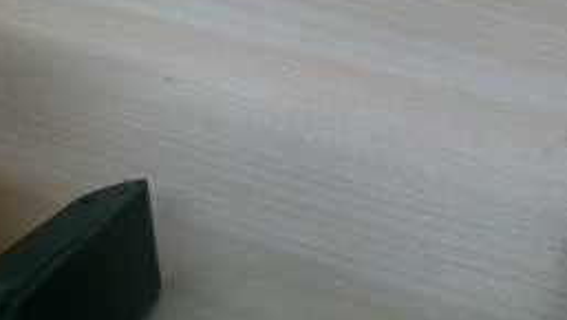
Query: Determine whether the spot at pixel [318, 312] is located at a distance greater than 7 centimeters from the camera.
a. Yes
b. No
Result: a.
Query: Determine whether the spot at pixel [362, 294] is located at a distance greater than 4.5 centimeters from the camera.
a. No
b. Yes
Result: b.
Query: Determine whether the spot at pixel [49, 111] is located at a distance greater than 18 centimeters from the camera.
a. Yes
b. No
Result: b.
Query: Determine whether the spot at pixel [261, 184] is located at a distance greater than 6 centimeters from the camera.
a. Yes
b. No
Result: a.
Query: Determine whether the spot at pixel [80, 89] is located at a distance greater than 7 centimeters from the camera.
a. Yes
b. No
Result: a.
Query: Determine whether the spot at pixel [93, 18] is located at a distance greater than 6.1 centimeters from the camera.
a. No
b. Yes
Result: b.
